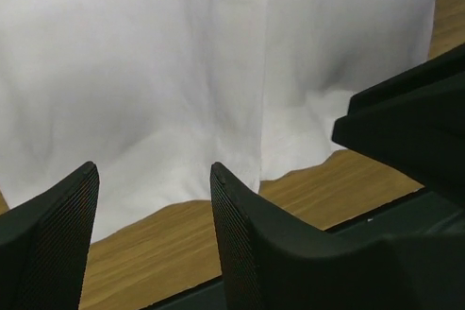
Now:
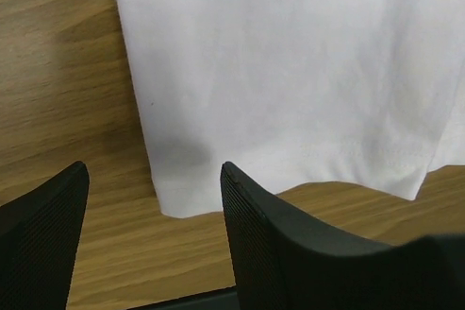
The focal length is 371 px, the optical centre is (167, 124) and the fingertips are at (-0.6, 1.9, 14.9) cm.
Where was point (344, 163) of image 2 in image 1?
[197, 183]
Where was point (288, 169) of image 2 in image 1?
[149, 194]
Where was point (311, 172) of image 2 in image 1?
[170, 194]
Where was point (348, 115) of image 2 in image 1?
[187, 142]
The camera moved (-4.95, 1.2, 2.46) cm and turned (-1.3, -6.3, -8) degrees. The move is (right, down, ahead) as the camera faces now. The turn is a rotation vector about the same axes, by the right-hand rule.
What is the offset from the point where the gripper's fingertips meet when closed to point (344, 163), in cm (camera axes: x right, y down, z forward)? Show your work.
Same point in image 1: (197, 183)
Lens distortion: small
Without the rotation = (197, 183) rotated by (1.3, 6.3, 8) degrees = (230, 182)
Parallax in x = 230 − 344 = -114 px
Pixels from centre = 230 − 167 = 63 px
Depth = (focal length × move right − pixels from centre × move ahead) ÷ parallax = (371 × (-4.95) − 63 × 2.46) ÷ (-114) = (-1836.45 − 154.98) ÷ (-114) = -1991.43 ÷ (-114) = 17.5 cm
Right of the camera = (x − centre x) × depth ÷ focal length = (344 − 167) × 17.5 ÷ 371 = 8.3 cm
Down from the camera = (y − centre y) × depth ÷ focal length = (163 − 124) × 17.5 ÷ 371 = 1.8 cm
Offset = (right, down, depth) − fingertips = (8.3, 1.8, 17.5) − (-0.6, 1.9, 14.9) = (8.9, -0.1, 2.6) cm
Would closing now pinch that exact spot? no
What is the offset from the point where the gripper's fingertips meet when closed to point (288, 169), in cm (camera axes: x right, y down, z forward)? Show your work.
Same point in image 1: (149, 194)
Lens distortion: small
Without the rotation = (149, 194) rotated by (1.3, 6.3, 8) degrees = (181, 185)
Parallax in x = 181 − 288 = -107 px
Pixels from centre = 181 − 167 = 14 px
Depth = (focal length × move right − pixels from centre × move ahead) ÷ parallax = (371 × (-4.95) − 14 × 2.46) ÷ (-107) = (-1836.45 − 34.44) ÷ (-107) = -1870.89 ÷ (-107) = 17.5 cm
Right of the camera = (x − centre x) × depth ÷ focal length = (288 − 167) × 17.5 ÷ 371 = 5.7 cm
Down from the camera = (y − centre y) × depth ÷ focal length = (169 − 124) × 17.5 ÷ 371 = 2.1 cm
Offset = (right, down, depth) − fingertips = (5.7, 2.1, 17.5) − (-0.6, 1.9, 14.9) = (6.3, 0.2, 2.6) cm
Would closing now pinch that exact spot? no
